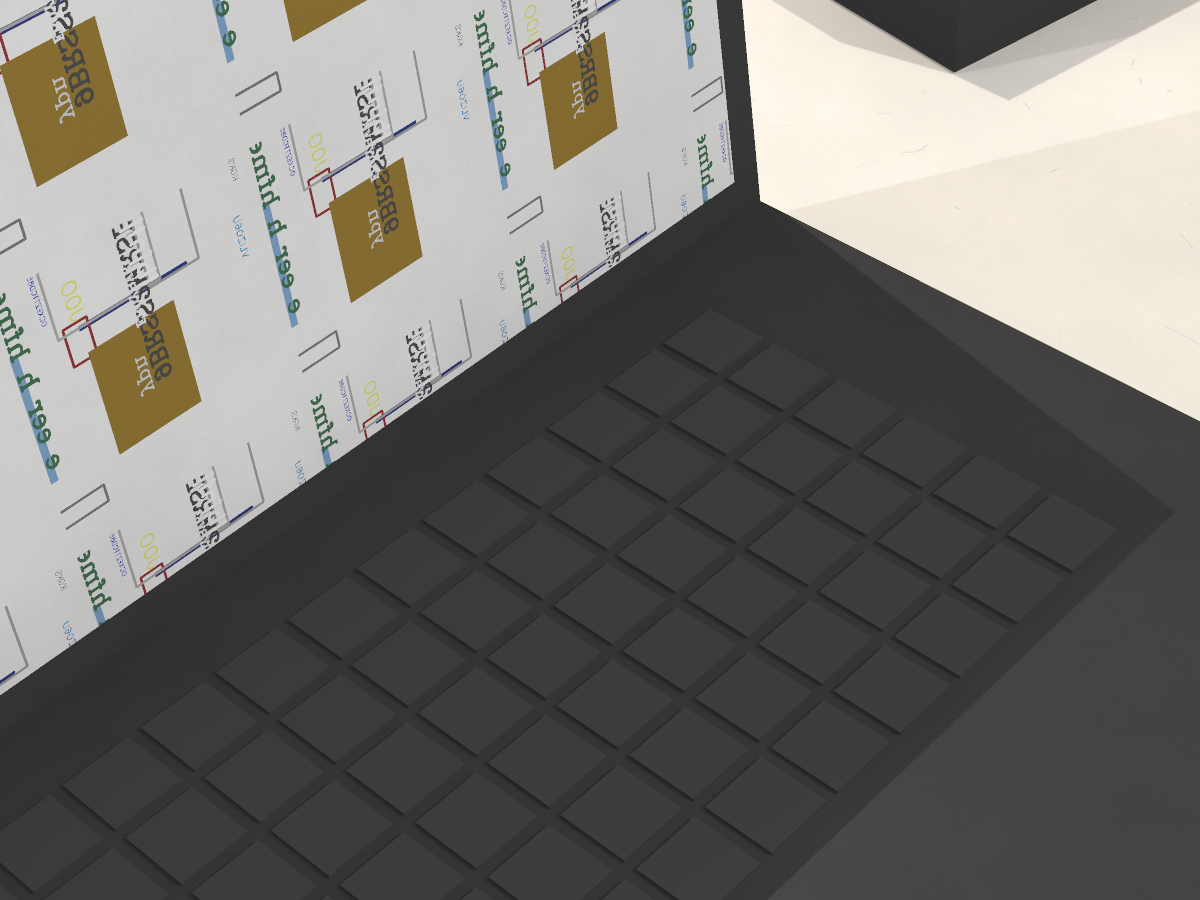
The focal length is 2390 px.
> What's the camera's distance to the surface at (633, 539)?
50 cm
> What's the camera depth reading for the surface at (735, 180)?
57 cm
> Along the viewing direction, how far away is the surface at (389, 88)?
48 cm
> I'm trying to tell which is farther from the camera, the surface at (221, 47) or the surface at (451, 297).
the surface at (451, 297)
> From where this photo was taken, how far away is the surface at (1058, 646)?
47 cm
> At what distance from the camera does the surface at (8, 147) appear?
42 cm
